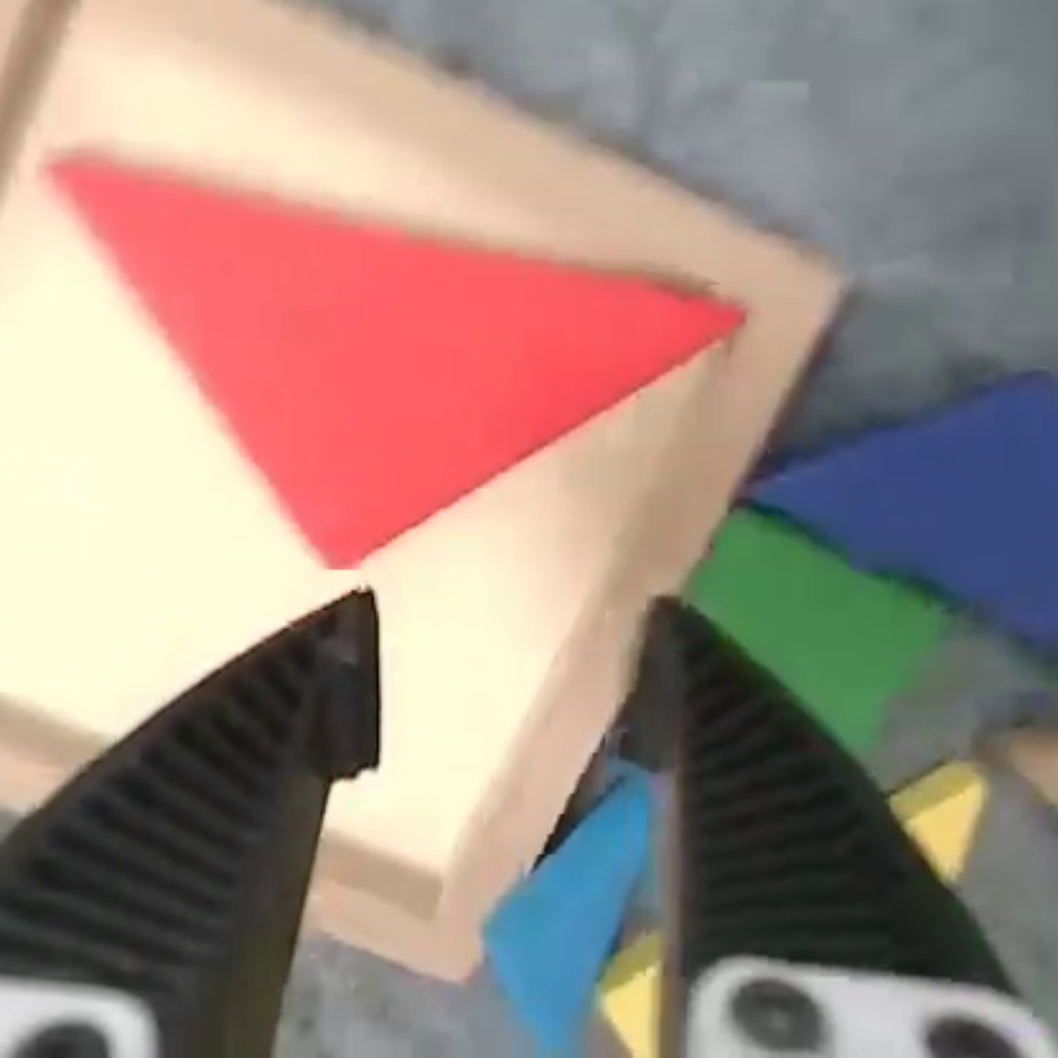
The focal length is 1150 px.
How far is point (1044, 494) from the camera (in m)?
0.163
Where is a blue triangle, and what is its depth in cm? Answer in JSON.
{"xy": [954, 522], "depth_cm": 16.4}
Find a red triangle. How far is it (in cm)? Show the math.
Position in the image: (364, 362)
Edge pixels: (325, 559), (399, 229)
Size in pixels = √((399 - 325)² + (559 - 229)²) = 338 px
Actual size ≈ 4.7 cm
Distance = focal length · actual size / size in pixels = 1150 · 4.7 / 338 = 16.0 cm
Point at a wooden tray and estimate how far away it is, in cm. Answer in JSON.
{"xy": [390, 97], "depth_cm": 15.2}
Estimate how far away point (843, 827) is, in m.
0.091
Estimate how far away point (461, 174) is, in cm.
15.6
